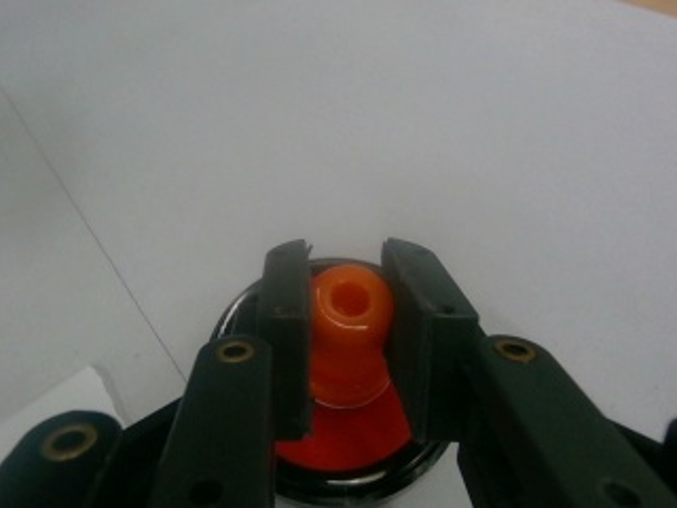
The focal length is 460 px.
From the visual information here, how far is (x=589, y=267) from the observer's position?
0.507ft

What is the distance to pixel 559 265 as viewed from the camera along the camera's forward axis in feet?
0.51

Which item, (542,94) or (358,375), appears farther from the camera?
(542,94)

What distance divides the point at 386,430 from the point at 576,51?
8.76 inches

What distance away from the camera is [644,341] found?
138 mm

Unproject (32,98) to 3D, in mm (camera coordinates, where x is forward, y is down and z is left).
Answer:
(225, -80, 158)

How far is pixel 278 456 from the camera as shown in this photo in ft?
0.35

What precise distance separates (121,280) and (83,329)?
0.81 inches

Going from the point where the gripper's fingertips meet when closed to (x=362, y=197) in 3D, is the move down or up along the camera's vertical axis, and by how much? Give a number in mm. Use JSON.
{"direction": "up", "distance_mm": 28}

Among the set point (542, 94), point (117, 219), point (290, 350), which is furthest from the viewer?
point (542, 94)

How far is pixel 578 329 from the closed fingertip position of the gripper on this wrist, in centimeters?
7.7

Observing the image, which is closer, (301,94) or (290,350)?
(290,350)

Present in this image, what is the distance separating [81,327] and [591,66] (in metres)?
0.25

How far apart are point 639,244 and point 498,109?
8.4cm

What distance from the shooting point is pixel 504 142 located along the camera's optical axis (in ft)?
0.64

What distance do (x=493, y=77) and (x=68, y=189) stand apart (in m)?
0.20

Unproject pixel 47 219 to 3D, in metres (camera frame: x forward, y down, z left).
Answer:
(0.173, -0.014, 0.115)

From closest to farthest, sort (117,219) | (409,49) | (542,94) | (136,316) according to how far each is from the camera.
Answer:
(136,316) → (117,219) → (542,94) → (409,49)

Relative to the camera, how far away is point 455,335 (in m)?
0.07

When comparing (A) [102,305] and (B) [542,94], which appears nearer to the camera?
(A) [102,305]

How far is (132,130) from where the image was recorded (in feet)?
0.68

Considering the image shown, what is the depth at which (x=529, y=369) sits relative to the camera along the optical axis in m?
0.07

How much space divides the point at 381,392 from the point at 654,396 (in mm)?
82

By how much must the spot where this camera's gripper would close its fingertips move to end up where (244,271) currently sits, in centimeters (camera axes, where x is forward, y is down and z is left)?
(4.3, 0.0, 3.3)

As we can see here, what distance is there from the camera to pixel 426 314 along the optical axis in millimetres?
75

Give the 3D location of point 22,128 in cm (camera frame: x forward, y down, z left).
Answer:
(21.0, -6.1, 15.3)

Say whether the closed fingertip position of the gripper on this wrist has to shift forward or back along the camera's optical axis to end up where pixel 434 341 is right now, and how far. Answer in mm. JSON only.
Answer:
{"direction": "back", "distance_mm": 38}
